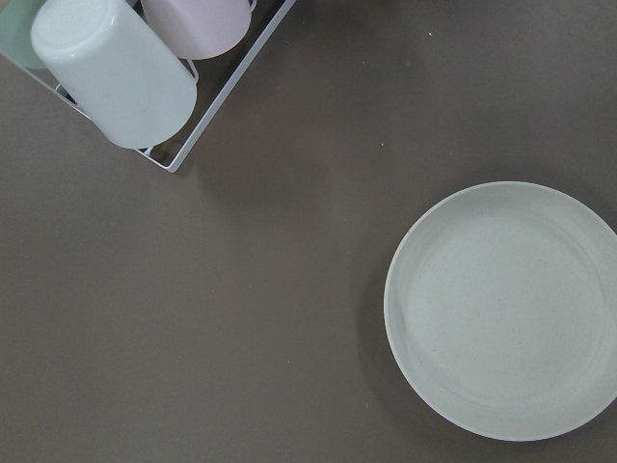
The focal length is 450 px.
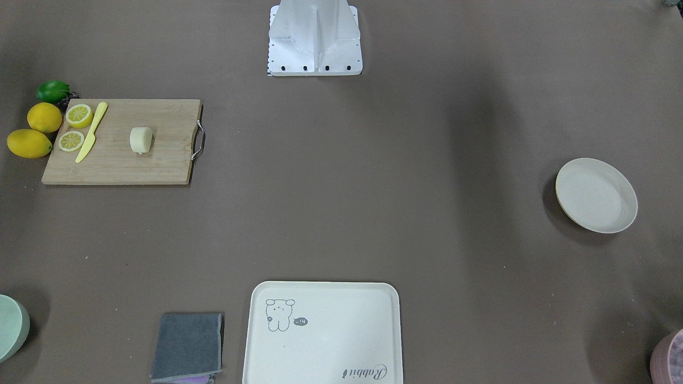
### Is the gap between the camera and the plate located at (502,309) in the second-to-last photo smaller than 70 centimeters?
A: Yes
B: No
A

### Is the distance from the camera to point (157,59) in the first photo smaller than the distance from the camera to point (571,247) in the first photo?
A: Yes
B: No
A

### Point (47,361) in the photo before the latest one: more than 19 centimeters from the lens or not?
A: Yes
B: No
A

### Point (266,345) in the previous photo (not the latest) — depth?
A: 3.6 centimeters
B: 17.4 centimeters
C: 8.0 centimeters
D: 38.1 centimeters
D

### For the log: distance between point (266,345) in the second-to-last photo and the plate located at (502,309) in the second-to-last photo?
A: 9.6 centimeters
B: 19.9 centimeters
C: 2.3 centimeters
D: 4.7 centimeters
B

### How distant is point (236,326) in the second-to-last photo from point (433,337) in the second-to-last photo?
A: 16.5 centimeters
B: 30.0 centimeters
A

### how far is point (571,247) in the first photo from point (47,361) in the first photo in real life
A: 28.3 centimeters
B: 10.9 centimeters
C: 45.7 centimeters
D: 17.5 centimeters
C

